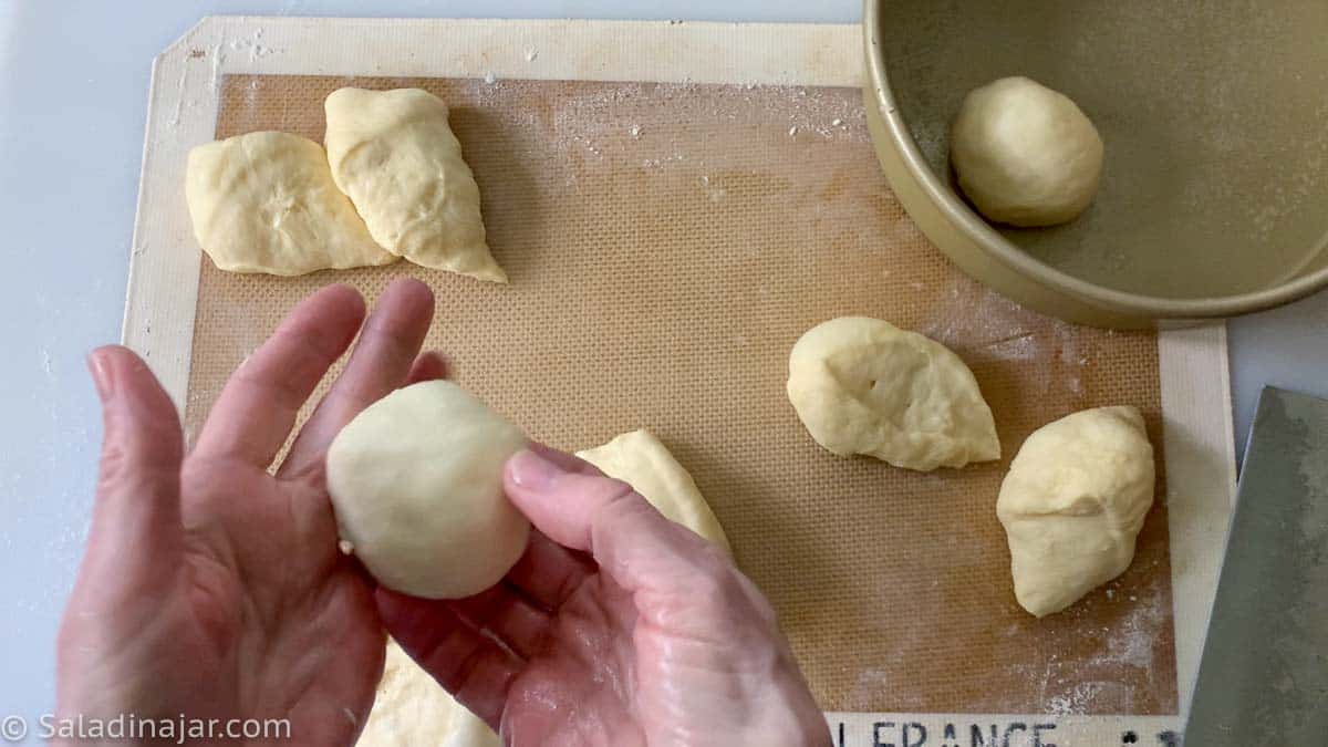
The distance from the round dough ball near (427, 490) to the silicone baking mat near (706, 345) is 6.6 inches.
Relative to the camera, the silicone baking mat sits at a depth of 21.1 inches.
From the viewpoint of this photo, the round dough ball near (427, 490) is 15.7 inches away.
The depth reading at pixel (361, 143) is 20.3 inches.
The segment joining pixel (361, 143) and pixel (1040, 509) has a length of 11.3 inches.
